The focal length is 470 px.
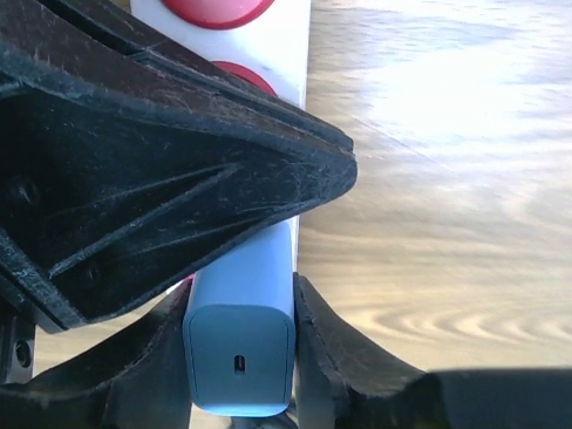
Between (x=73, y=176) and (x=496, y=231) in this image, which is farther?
(x=496, y=231)

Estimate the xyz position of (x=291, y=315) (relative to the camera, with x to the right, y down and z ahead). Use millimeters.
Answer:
(1, 25, 116)

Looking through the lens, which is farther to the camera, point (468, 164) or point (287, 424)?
point (287, 424)

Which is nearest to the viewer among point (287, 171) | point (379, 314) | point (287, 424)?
point (287, 171)

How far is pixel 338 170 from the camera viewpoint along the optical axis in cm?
11.8

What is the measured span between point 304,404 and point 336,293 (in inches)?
4.80

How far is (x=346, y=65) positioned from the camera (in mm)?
159

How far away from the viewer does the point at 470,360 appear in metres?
0.24

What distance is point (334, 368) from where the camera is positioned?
0.256 ft

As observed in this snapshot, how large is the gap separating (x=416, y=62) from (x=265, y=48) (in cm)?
6.4

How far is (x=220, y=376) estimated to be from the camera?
0.395 feet

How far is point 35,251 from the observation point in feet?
0.28

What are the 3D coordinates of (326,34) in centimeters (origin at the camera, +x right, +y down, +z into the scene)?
(1.3, -5.9, 15.3)

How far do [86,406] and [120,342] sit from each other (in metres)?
0.04

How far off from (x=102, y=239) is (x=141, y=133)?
0.083 feet

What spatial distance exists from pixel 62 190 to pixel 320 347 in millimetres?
59

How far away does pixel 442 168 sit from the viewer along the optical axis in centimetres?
18.0

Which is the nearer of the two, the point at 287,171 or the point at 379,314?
the point at 287,171

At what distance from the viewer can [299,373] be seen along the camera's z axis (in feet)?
0.36

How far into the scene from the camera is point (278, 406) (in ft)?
0.41

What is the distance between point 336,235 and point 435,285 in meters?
0.05

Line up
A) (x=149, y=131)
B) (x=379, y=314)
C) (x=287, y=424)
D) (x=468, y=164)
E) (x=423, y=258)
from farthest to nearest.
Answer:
(x=287, y=424), (x=379, y=314), (x=423, y=258), (x=468, y=164), (x=149, y=131)

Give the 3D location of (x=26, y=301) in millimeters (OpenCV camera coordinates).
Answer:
(-54, 18, 92)
